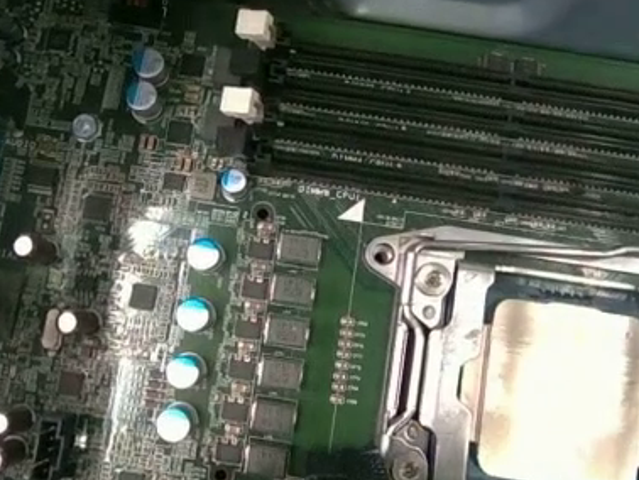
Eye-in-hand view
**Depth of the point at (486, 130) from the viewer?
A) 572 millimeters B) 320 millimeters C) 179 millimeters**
C

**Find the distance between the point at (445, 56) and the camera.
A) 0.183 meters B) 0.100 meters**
A

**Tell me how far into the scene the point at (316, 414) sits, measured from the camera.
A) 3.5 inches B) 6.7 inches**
B

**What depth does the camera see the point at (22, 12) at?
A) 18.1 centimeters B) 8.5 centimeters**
A

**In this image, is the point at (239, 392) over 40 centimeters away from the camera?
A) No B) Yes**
A

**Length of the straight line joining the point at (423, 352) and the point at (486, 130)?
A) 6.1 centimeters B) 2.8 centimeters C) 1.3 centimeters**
A

